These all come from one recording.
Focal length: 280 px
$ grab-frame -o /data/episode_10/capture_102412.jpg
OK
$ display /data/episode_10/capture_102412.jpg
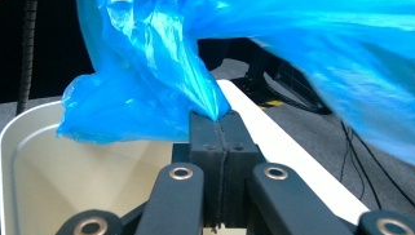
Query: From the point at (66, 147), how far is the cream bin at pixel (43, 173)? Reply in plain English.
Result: Measured point to point, the point at (66, 147) and the cream bin at pixel (43, 173) are 1.1 inches apart.
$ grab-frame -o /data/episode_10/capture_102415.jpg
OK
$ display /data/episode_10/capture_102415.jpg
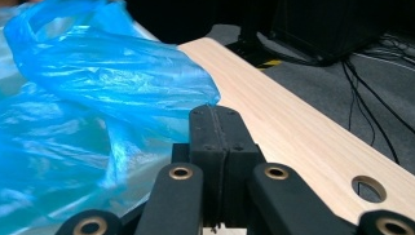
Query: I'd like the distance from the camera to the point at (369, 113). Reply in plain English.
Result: The range from the camera to the point at (369, 113) is 61.4 inches.
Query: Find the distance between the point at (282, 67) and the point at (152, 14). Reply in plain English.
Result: Measured point to point, the point at (282, 67) and the point at (152, 14) are 35.2 inches apart.
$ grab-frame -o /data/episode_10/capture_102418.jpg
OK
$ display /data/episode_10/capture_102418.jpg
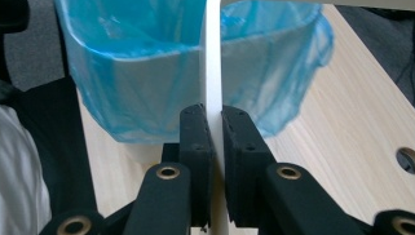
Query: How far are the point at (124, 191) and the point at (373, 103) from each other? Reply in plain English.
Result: Measured in 3D, the distance from the point at (124, 191) to the point at (373, 103) is 19.0 inches.
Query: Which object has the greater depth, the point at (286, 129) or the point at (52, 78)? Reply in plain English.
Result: Of the point at (286, 129) and the point at (52, 78), the one sitting further away is the point at (52, 78).
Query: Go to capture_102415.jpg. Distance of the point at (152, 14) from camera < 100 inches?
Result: Yes
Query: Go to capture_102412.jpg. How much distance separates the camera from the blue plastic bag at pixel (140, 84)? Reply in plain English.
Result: The z-distance from the camera to the blue plastic bag at pixel (140, 84) is 4.8 inches.
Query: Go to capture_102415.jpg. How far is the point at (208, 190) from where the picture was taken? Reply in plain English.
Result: The distance from the camera to the point at (208, 190) is 3.2 inches.
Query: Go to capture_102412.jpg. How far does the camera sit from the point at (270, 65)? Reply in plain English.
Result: The scene depth at the point at (270, 65) is 78.3 inches.
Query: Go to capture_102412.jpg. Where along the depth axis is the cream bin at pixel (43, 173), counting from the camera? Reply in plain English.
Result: In camera coordinates, the cream bin at pixel (43, 173) has a depth of 9.3 inches.
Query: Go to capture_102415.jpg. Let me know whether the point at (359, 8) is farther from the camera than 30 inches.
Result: Yes
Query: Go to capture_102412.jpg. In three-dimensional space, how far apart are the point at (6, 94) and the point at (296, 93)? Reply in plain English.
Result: The distance from the point at (6, 94) to the point at (296, 93) is 68.8 inches.
